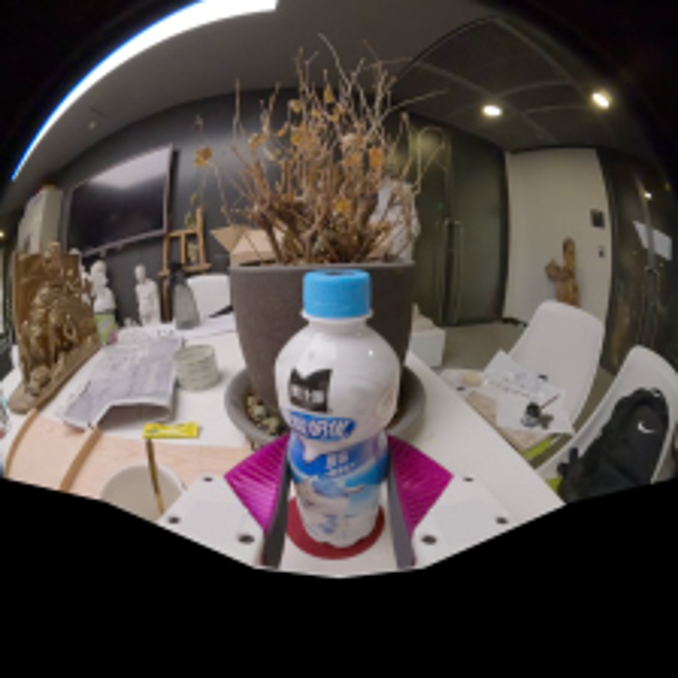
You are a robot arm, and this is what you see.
(1) From where this photo was taken, how far away is the point at (543, 431), in cm?
Solution: 59.6 cm
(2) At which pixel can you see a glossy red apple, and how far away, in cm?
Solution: No glossy red apple in view
(3) Tell me the distance from the viewpoint to the point at (255, 404). Use cm.
Solution: 34.4 cm
(4) What distance separates the grey pot at pixel (261, 319) from the point at (231, 391), in cm?
Solution: 14.5 cm
